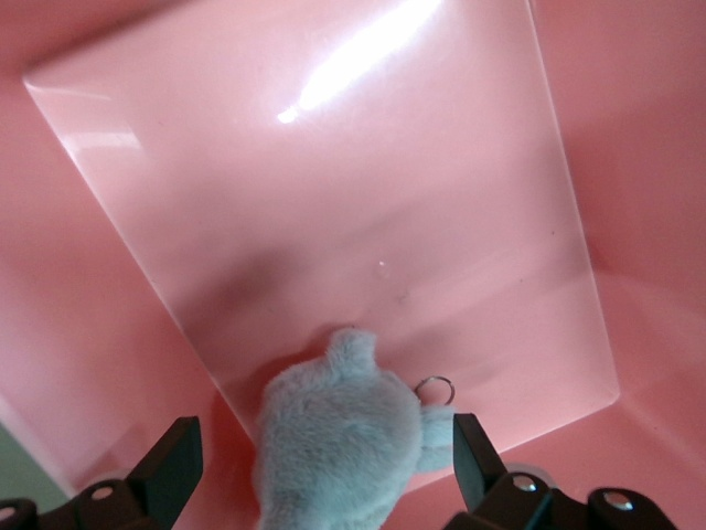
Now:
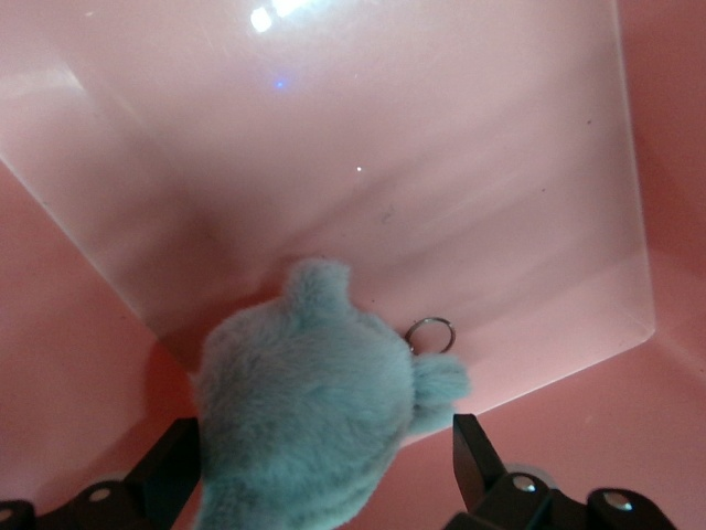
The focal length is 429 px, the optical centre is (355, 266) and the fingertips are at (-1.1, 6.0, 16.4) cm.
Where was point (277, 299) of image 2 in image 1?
[322, 358]
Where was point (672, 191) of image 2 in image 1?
[618, 289]
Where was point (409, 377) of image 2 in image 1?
[418, 421]
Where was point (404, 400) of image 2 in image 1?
[415, 439]
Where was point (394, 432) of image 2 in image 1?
[407, 463]
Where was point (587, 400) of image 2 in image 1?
[564, 452]
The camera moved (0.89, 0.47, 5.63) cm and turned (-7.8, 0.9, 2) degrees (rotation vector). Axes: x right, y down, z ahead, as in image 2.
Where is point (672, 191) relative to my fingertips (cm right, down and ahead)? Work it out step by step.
Same point in image 1: (618, 289)
Lens distortion: small
With the camera's turn undone = (618, 289) rotated by (7.8, -0.9, -2) degrees = (609, 222)
Disparity in x = 609 - 672 = -63 px
Pixels from centre = 609 - 355 = 254 px
Depth = (focal length * move right - pixels from centre * move ahead) / disparity = (429 * 0.89 - 254 * 5.63) / (-63) = (381.81 - 1430.02) / (-63) = -1048.21 / (-63) = 16.6 cm
Right of the camera ≈ 12.4 cm
Down from the camera ≈ -3.0 cm
Offset = (right, down, depth) - fingertips = (12.4, -3.0, 16.6) - (-1.1, 6.0, 16.4) = (13.5, -9.0, 0.2) cm
Would the fingertips close on that exact spot? no
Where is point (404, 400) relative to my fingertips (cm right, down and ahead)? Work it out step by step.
Same point in image 1: (415, 439)
Lens distortion: small
With the camera's turn undone = (415, 439) rotated by (7.8, -0.9, -2) degrees = (410, 372)
Disparity in y = 372 - 400 = -28 px
Pixels from centre = 372 - 266 = 106 px
Depth = (focal length * move down - pixels from centre * move ahead) / disparity = (429 * 0.47 - 106 * 5.63) / (-28) = (201.63 - 596.78) / (-28) = -395.15 / (-28) = 14.1 cm
Right of the camera = (x - centre x) * depth / focal length = (404 - 355) * 14.1 / 429 = 1.6 cm
Down from the camera = (y - centre y) * depth / focal length = (400 - 266) * 14.1 / 429 = 4.4 cm
Offset = (right, down, depth) - fingertips = (1.6, 4.4, 14.1) - (-1.1, 6.0, 16.4) = (2.7, -1.6, -2.3) cm
Would the fingertips close on that exact spot? maybe
